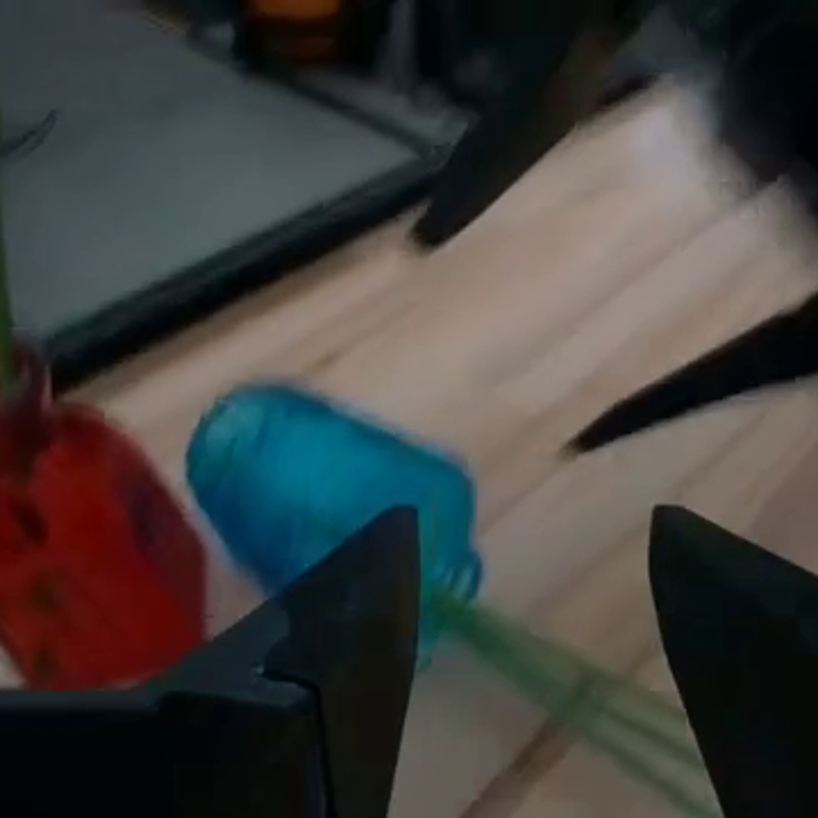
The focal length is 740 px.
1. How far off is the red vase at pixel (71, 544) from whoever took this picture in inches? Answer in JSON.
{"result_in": 7.5}
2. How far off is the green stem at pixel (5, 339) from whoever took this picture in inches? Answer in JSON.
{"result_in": 6.7}
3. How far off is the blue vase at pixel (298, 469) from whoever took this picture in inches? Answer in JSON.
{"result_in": 8.2}
